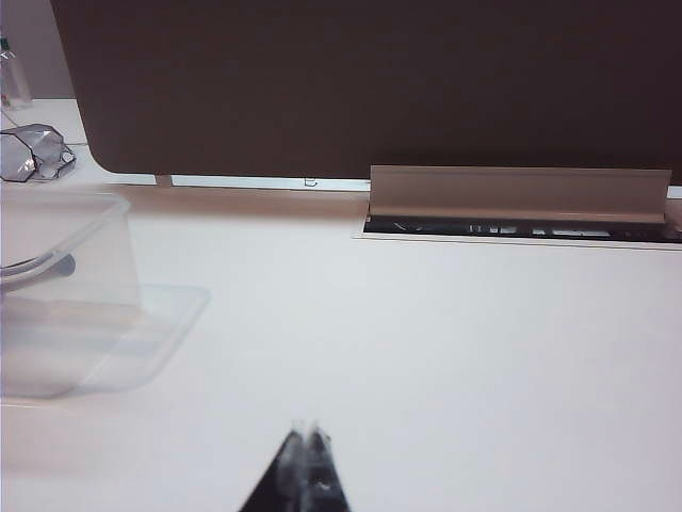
Operator: At which pixel can you see the box, and how far away, in mm?
Robot: <64, 299>, 349 millimetres
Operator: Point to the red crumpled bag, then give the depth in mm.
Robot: I can't answer that: there isn't a red crumpled bag in the photo.
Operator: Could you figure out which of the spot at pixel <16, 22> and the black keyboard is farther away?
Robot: I can't see the black keyboard here.
